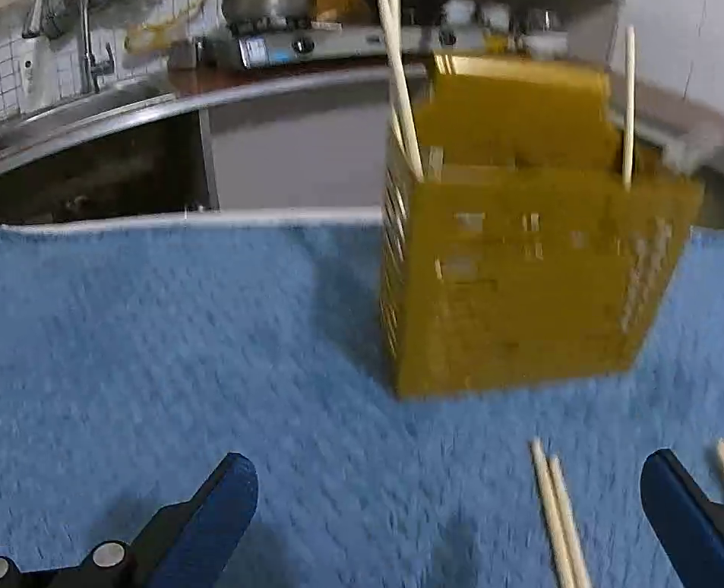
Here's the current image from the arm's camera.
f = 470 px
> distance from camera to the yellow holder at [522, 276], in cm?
I'd estimate 20.4 cm.
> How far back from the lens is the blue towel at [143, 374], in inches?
Around 10.3 in.
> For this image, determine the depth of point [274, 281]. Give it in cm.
The depth is 33.5 cm.
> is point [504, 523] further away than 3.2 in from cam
Yes.
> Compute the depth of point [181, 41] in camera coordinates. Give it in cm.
That's 116.9 cm.
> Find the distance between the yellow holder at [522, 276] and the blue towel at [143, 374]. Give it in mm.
Approximately 222 mm.
